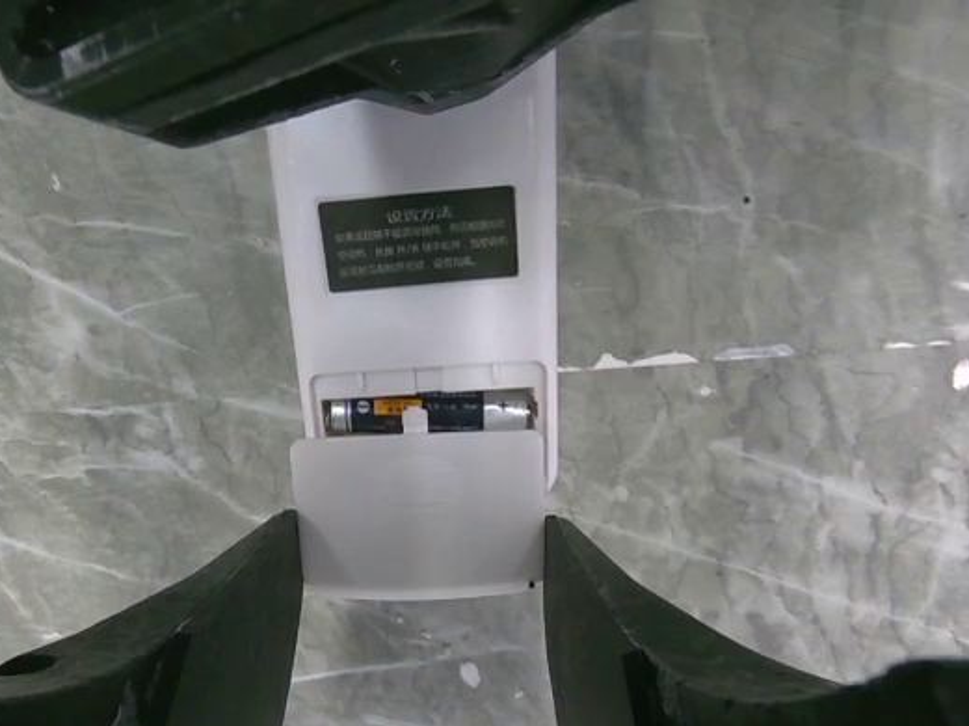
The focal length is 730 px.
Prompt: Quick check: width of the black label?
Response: 0.016 meters

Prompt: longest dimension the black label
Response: 0.037 meters

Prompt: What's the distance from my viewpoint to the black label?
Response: 0.139 meters

